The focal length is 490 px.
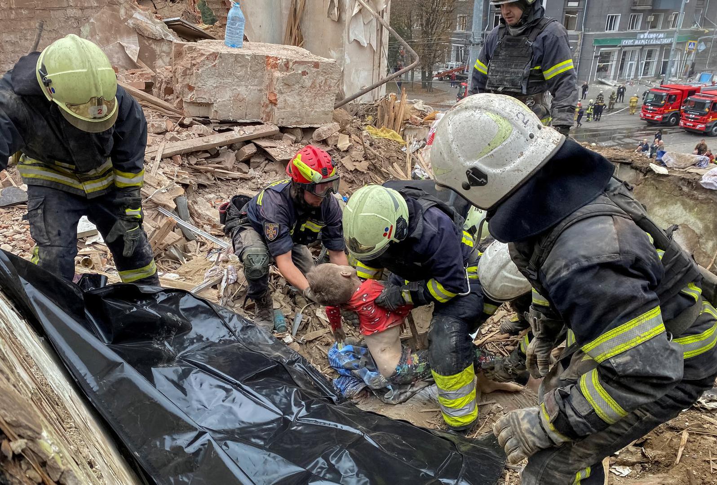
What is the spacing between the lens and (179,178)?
5906mm

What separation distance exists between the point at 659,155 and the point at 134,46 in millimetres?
10805

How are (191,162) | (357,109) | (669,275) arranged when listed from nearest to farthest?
(669,275), (191,162), (357,109)

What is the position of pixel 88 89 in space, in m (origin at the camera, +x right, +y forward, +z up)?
(-1.66, 3.02, 0.94)

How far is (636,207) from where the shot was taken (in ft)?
6.27

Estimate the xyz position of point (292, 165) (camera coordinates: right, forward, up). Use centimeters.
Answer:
(-55, 411, 64)

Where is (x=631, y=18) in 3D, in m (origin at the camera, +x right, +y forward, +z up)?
(17.52, 31.61, 14.40)

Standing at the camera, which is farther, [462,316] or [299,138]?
[299,138]

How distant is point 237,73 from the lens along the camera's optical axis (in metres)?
6.70

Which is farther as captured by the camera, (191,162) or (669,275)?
(191,162)

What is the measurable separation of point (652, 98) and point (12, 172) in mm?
29000

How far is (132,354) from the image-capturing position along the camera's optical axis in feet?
7.95

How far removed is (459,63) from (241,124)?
29284 mm

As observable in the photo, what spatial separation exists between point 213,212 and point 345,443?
426cm

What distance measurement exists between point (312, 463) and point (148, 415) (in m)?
0.72

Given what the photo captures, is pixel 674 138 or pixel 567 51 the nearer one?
pixel 567 51

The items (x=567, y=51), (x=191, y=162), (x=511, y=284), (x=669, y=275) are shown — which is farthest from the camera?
(x=191, y=162)

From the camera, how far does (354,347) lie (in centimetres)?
419

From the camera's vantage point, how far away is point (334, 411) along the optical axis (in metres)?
2.61

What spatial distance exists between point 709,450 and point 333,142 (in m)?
5.60

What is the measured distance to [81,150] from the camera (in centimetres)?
335

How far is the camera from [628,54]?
32.5 metres

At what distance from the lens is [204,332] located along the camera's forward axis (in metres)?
2.93
